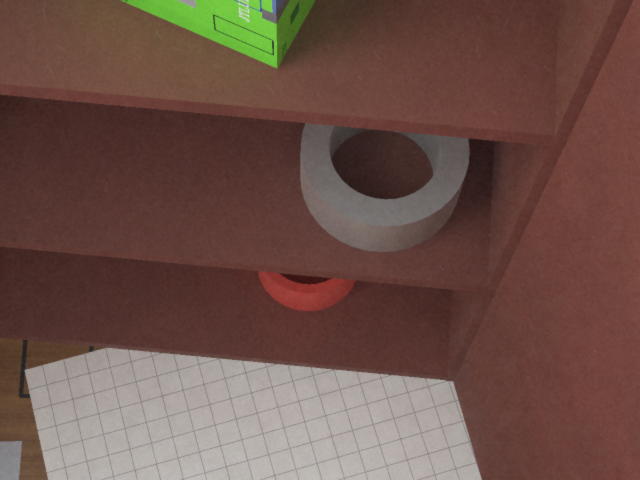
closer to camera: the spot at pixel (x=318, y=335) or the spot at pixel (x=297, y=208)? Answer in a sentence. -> Between the spot at pixel (x=318, y=335) and the spot at pixel (x=297, y=208), the lens is nearest to the spot at pixel (x=297, y=208).
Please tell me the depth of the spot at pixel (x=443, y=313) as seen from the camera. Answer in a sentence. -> The spot at pixel (x=443, y=313) sits 43.2 inches from the camera.
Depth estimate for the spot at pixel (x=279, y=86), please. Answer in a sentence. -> The distance from the camera to the spot at pixel (x=279, y=86) comes out to 25.4 inches.
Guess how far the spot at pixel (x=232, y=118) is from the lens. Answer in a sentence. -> The estimated depth of the spot at pixel (x=232, y=118) from the camera is 35.4 inches.
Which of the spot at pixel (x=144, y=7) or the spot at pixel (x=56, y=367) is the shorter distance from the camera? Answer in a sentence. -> The nearer to the camera, of the spot at pixel (x=144, y=7) and the spot at pixel (x=56, y=367), is the spot at pixel (x=144, y=7).
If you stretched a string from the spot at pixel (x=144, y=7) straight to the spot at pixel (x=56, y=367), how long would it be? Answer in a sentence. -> Measured point to point, the spot at pixel (x=144, y=7) and the spot at pixel (x=56, y=367) are 20.0 inches apart.
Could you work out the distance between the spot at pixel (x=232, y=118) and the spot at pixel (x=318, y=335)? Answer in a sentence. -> The straight-line distance between the spot at pixel (x=232, y=118) and the spot at pixel (x=318, y=335) is 10.3 inches.
